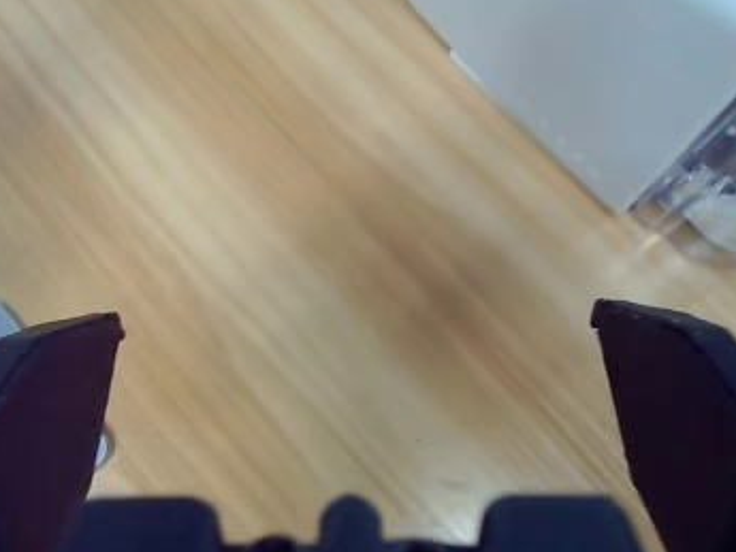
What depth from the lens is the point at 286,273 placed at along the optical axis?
339mm

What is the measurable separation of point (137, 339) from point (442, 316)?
163 millimetres

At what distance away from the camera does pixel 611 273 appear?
0.33m

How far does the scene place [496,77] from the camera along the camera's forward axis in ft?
1.13

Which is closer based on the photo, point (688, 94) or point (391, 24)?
point (688, 94)

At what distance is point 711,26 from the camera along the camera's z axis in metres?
0.21

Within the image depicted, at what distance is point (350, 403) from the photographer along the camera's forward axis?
1.051 feet

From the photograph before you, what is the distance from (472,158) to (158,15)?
20.0 cm

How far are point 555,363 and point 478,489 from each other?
0.243ft

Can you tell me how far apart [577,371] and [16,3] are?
1.264ft

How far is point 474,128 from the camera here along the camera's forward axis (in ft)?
1.16

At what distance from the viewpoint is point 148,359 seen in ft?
1.09

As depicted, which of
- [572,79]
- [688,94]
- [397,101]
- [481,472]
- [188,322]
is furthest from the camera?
[397,101]

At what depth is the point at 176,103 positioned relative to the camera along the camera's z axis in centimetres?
36.8

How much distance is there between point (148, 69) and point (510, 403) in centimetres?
27.5

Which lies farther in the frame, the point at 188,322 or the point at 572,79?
the point at 188,322

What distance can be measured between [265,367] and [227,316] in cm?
3.5

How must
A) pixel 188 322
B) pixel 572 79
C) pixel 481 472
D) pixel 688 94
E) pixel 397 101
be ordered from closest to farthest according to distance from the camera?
pixel 688 94
pixel 572 79
pixel 481 472
pixel 188 322
pixel 397 101

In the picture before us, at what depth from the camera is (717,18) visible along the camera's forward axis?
205 mm

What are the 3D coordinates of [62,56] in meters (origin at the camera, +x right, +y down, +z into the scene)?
(-0.178, -0.127, 0.380)

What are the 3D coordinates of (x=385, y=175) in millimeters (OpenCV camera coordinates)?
(9, -53, 350)

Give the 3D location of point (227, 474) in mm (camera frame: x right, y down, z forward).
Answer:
(-72, 102, 315)
